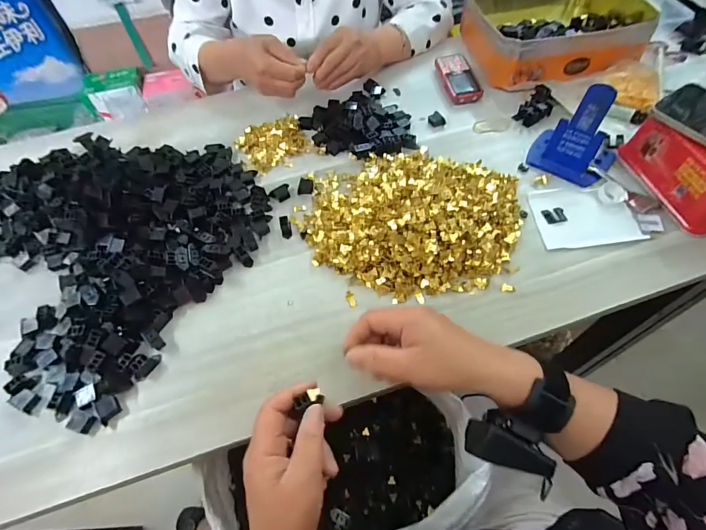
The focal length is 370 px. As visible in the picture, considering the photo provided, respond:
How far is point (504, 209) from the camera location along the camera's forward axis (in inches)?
18.21

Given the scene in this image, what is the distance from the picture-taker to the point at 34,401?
0.38 metres

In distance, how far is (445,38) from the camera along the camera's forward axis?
2.356 ft

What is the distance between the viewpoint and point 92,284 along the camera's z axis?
427 millimetres

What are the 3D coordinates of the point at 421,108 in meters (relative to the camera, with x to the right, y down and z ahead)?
(0.111, -0.255, 0.605)

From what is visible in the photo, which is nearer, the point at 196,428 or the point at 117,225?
the point at 196,428

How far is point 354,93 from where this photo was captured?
63.6cm

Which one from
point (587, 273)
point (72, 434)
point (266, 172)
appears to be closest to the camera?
point (72, 434)

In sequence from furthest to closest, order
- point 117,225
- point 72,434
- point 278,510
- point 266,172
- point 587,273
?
1. point 266,172
2. point 117,225
3. point 587,273
4. point 72,434
5. point 278,510

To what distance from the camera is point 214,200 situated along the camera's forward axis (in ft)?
1.64

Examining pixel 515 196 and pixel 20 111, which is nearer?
pixel 515 196

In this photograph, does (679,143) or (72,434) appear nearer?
(72,434)

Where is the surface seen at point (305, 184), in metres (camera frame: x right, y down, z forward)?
(-0.067, -0.112, 0.520)

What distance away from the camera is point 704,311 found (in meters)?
1.10

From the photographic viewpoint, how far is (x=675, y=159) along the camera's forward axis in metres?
0.45

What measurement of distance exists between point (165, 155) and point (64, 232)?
0.567 ft

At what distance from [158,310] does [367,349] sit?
0.25 metres

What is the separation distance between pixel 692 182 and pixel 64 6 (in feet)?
6.02

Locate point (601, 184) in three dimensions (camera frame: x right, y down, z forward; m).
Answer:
(0.329, -0.107, 0.490)

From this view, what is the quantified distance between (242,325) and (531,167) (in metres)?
0.44

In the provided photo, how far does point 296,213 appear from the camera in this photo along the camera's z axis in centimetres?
50.7

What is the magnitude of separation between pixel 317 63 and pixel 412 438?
0.56 metres

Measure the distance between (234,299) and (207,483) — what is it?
8.12 inches
